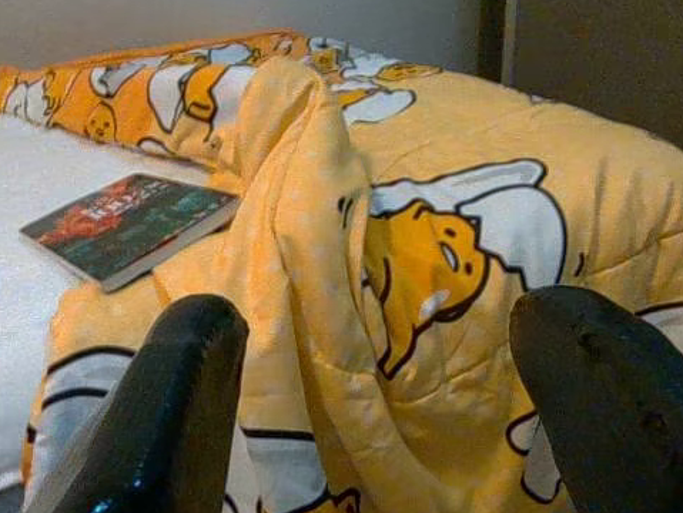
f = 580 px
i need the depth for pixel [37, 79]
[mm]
approx. 1099 mm
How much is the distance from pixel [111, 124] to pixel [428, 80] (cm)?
approx. 47.4 cm
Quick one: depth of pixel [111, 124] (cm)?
approx. 84.1 cm
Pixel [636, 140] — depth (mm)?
approx. 639 mm
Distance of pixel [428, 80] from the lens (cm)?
approx. 90.7 cm
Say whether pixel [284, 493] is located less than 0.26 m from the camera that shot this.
no
